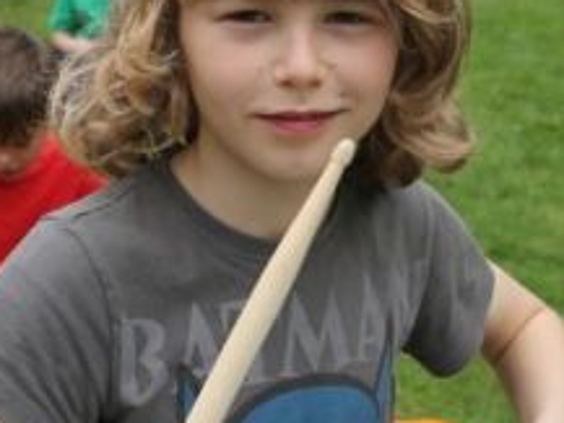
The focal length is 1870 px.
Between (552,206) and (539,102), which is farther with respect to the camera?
(539,102)

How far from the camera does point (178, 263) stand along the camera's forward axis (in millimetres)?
1752

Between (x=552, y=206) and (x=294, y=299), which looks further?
(x=552, y=206)

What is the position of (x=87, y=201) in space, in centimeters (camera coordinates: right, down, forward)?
(-19, -1, 179)

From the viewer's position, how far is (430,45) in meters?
1.77

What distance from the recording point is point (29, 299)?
5.49 feet

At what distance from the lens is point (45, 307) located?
1677mm

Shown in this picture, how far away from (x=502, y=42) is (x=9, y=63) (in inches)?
150

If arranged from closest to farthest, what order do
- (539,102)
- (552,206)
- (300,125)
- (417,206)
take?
1. (300,125)
2. (417,206)
3. (552,206)
4. (539,102)

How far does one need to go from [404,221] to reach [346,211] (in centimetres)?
7

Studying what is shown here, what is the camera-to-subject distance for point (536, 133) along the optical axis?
6.41 m

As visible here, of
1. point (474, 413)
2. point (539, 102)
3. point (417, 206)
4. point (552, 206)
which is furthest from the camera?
point (539, 102)

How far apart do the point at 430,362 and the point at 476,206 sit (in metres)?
3.62

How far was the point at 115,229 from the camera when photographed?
5.72 feet

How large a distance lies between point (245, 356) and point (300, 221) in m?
0.12

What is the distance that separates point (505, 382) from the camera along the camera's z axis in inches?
82.7

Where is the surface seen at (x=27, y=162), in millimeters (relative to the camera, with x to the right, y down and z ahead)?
(-604, -117, 4440)

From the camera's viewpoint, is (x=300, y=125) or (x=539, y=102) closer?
(x=300, y=125)

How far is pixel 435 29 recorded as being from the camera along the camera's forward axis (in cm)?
174

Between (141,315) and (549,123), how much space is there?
4.93 m

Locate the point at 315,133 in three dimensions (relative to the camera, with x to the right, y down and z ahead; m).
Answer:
(0.03, -0.07, 1.66)

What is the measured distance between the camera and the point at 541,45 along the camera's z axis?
7.63m

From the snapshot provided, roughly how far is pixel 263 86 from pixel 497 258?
11.9ft
